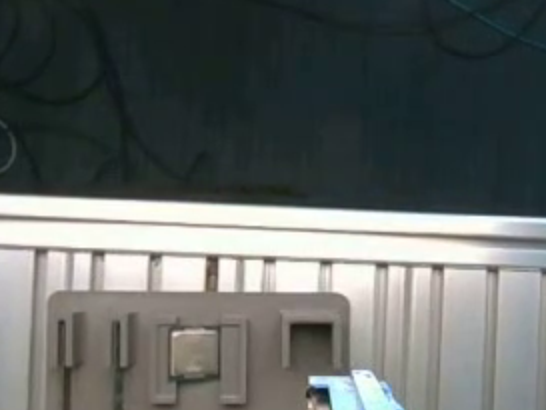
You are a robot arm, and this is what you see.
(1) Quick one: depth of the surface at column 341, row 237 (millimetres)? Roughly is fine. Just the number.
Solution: 561
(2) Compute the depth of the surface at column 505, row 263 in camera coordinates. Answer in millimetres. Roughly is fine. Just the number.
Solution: 556
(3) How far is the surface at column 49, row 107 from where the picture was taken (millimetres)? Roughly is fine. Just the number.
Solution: 1424
